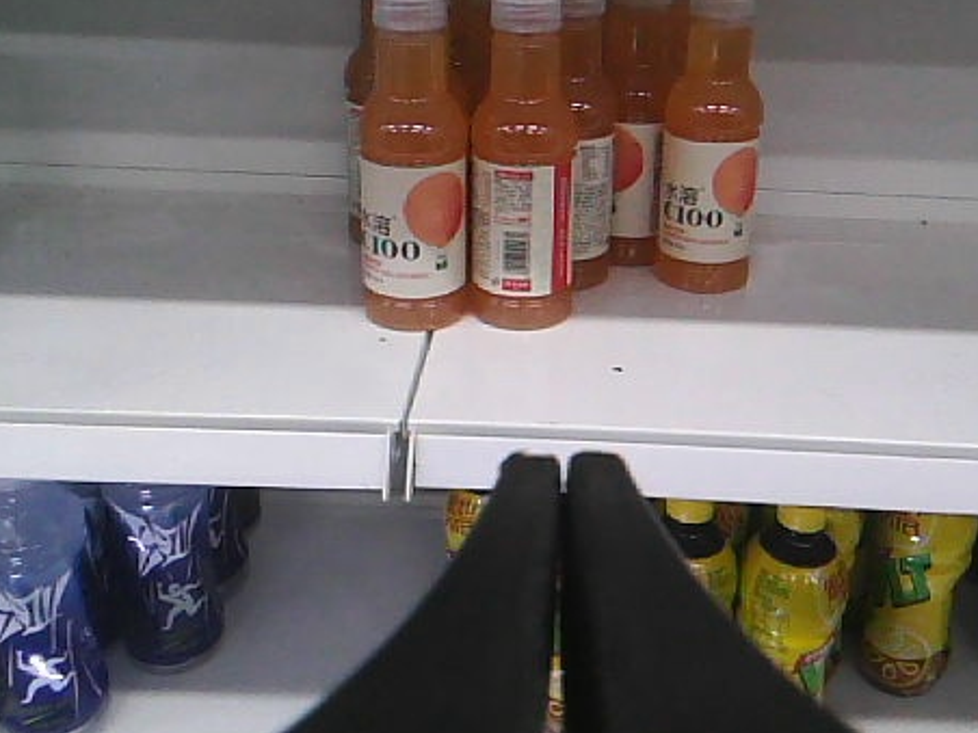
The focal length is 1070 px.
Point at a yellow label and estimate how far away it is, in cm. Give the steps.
Position in the image: (790, 606)
Endpoints: (742, 607), (838, 631)
Size in pixels = √((838 - 742)² + (631 - 607)²) = 99 px
Actual size ≈ 6.1 cm
Depth = focal length · actual size / size in pixels = 1070 · 6.1 / 99 = 65.9 cm
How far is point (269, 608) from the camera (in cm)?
85.1
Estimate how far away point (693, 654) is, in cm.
7.8
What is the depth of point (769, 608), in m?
0.670
